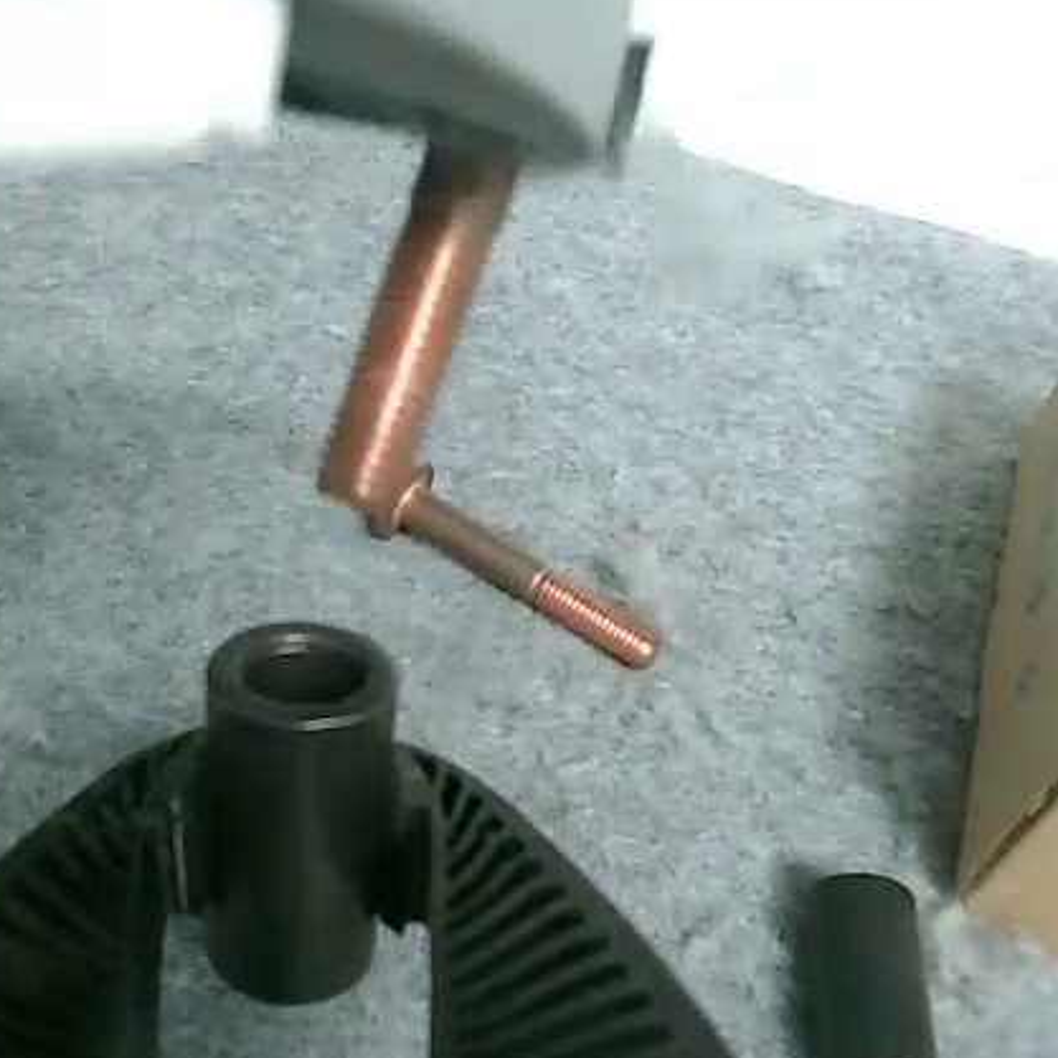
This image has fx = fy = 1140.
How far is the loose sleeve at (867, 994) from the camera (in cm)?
18.3
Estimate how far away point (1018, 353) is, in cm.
34.7
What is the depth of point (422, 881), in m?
0.111
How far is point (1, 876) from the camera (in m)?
0.097
